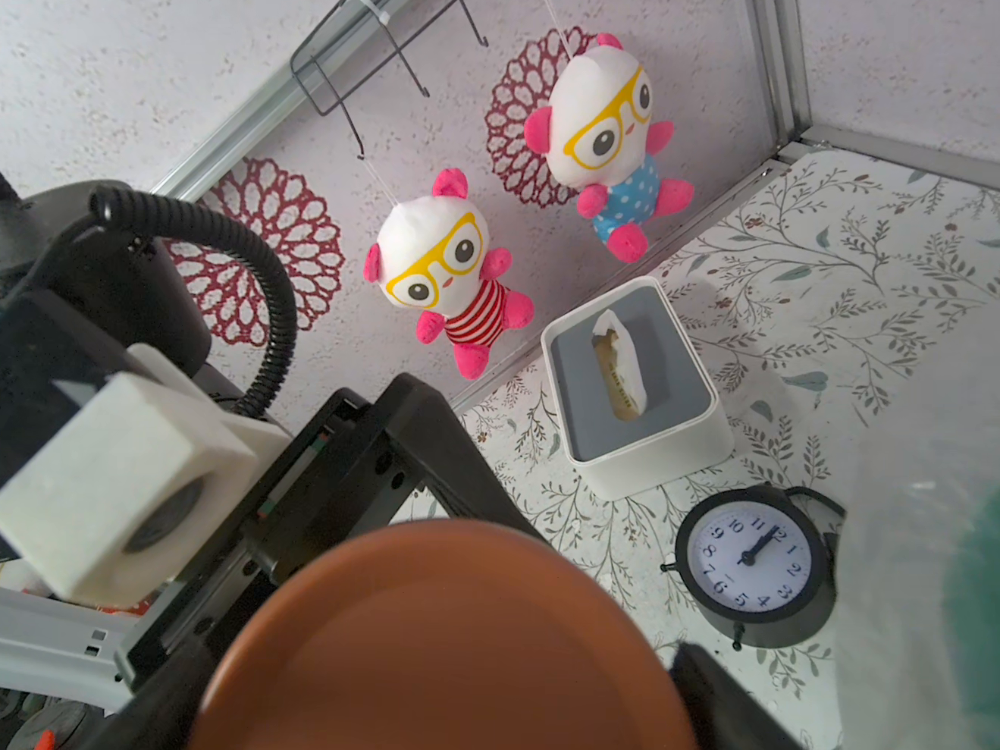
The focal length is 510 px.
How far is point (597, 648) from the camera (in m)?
0.074
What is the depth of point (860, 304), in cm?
42.5
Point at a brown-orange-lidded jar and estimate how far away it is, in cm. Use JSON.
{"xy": [440, 703], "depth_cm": 7.2}
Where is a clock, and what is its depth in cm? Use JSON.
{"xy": [753, 557], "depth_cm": 33.5}
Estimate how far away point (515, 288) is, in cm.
65.7
